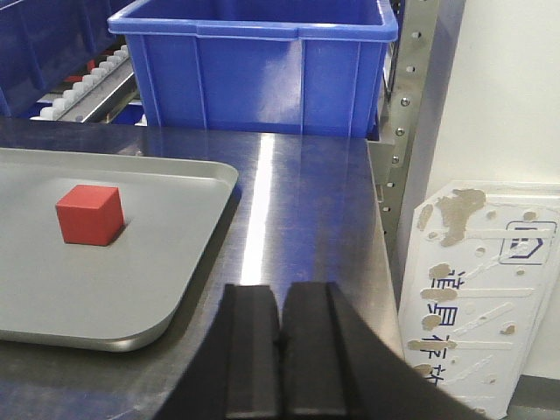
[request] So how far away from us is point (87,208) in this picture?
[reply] 32.5cm
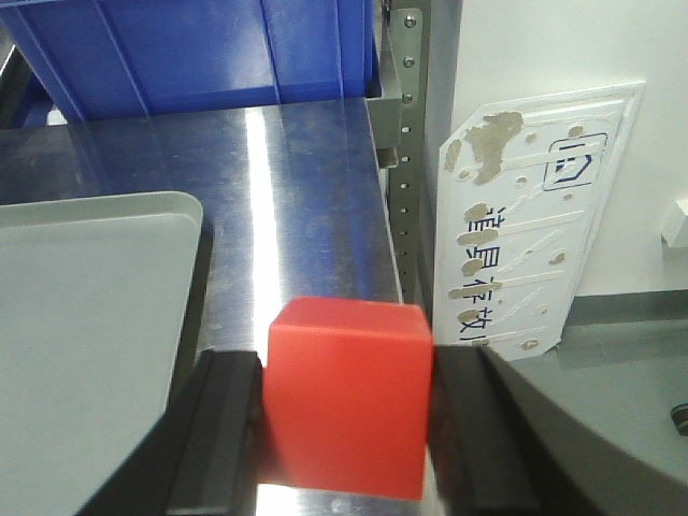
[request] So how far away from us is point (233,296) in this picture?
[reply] 35.5cm
